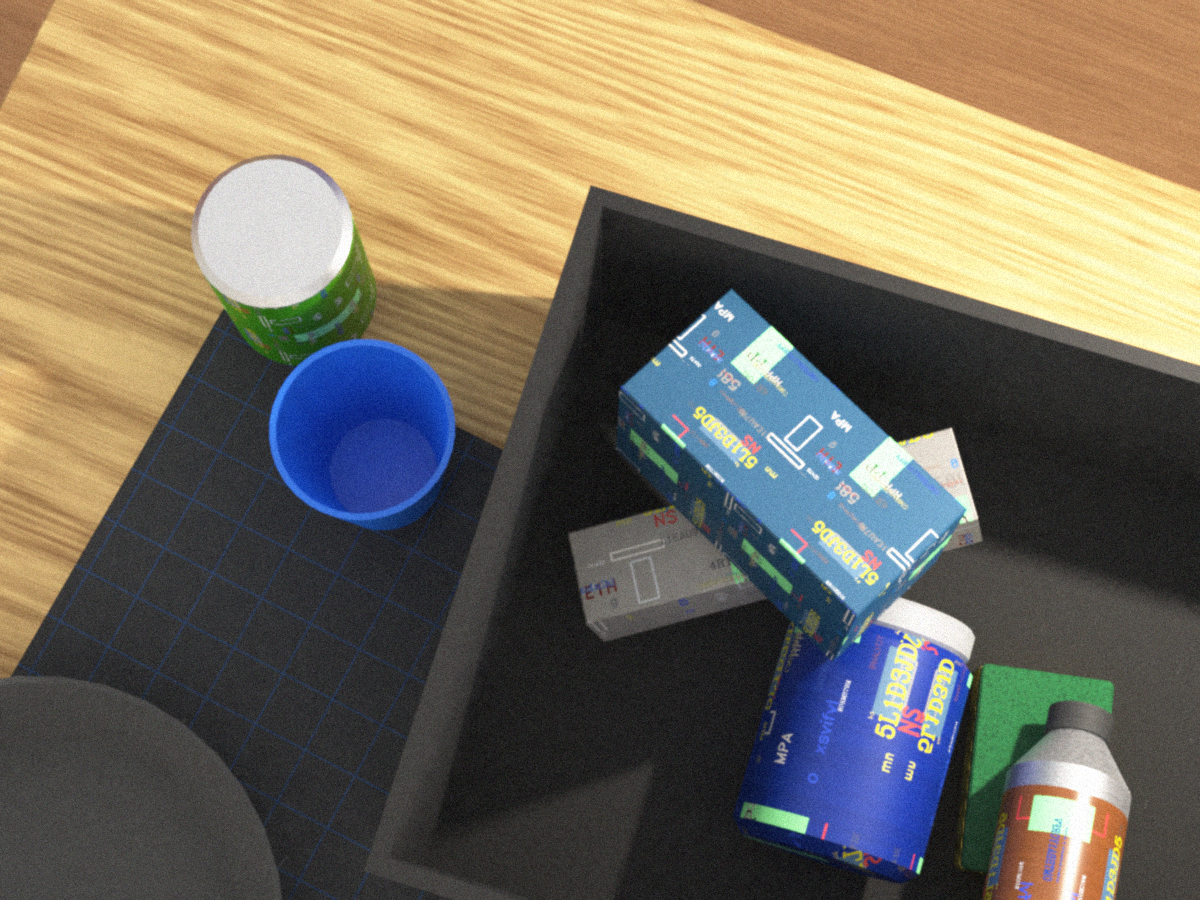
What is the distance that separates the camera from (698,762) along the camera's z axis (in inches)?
37.76

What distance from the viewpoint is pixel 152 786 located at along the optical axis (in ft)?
3.134

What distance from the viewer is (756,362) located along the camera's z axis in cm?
84.5

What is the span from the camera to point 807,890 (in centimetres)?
94.6

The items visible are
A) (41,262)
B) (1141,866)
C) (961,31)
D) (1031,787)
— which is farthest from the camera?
(961,31)

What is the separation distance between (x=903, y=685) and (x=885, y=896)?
4.96 inches

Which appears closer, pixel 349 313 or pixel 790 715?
pixel 790 715

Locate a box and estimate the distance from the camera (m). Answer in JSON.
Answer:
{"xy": [783, 474], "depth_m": 0.828}

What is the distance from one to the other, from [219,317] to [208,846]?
0.264 meters

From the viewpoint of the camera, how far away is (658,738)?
3.155 feet

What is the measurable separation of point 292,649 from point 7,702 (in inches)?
5.34

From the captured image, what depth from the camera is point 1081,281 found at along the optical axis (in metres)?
1.017

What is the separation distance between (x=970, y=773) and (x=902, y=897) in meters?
0.068

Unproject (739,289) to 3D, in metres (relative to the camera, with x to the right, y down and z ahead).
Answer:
(0.063, -0.072, 0.896)

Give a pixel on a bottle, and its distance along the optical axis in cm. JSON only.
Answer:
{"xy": [1062, 813], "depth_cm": 87.2}

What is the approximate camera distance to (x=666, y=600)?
0.904 m

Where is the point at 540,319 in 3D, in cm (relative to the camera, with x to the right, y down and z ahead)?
(-3.0, -6.7, 101.2)

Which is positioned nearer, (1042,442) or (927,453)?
(927,453)

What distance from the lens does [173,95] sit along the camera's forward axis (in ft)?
3.406
